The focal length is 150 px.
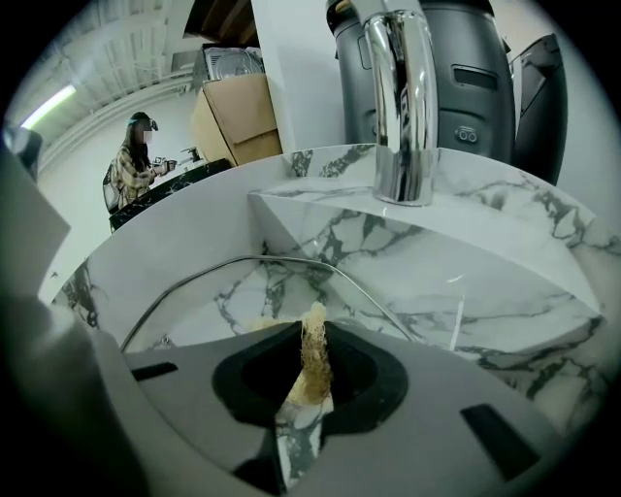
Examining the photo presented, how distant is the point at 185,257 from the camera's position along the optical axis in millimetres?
164

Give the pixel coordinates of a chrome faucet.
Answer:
(402,106)

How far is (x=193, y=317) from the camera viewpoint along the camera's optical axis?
0.595 feet

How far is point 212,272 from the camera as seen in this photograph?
0.202 metres

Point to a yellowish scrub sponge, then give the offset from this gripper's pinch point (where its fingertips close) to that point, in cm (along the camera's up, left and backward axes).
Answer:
(313, 357), offset (-2.6, -0.8, 1.3)

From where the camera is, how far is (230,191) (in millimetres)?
183

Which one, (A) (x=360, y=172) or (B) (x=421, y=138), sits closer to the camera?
(B) (x=421, y=138)

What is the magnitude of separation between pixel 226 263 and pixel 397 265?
0.228m

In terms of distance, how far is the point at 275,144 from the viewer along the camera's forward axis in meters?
0.528

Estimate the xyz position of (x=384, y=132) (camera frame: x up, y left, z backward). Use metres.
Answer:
(0.081, -0.050, -0.078)

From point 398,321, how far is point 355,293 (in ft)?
0.172

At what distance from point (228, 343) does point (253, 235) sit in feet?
0.636

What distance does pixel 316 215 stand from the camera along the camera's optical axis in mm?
125

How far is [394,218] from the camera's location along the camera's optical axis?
0.263 ft

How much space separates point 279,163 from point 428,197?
0.220m

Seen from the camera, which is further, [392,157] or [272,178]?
[272,178]

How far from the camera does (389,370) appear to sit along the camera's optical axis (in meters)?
0.047

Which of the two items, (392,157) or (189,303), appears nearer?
(392,157)

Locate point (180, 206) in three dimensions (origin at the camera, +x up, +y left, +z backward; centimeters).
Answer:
(5.4, 16.1, -14.1)
